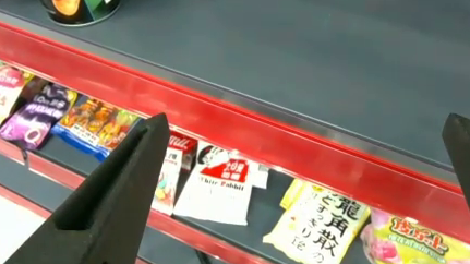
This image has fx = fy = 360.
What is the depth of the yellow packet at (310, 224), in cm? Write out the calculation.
Actual size ≈ 12.2 cm
Edges: (286, 210), (348, 246)
Size in pixels = sqrt((348 - 286)^2 + (246 - 210)^2) = 72 px
Distance from the camera = focal length * actual size / size in pixels = 360 * 12.2 / 72 = 61.0 cm
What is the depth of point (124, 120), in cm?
74.9
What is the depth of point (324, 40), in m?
0.311
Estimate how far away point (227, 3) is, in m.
0.342
